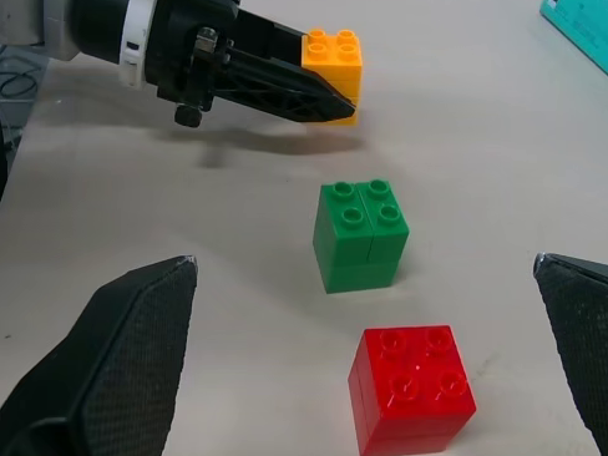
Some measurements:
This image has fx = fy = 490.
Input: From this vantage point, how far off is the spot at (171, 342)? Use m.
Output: approximately 0.086m
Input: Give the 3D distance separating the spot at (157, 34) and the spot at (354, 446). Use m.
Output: approximately 0.194m
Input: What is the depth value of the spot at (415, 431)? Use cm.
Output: approximately 15.6cm
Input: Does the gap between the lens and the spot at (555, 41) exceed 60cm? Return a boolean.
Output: false
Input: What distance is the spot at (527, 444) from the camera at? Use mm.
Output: approximately 178mm
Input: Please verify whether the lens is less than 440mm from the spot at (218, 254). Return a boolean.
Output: true
